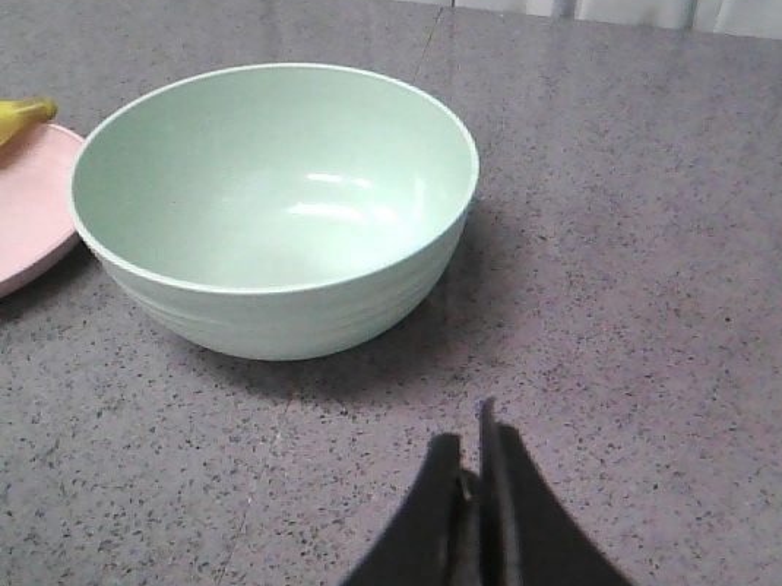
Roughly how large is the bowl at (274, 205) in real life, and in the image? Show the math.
True size ≈ 17.5 cm
Edge pixels: (70, 211), (467, 211)
Size in pixels = 467 - 70 = 397 px
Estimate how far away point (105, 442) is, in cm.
34.7
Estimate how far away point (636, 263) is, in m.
0.462
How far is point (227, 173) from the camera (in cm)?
43.8
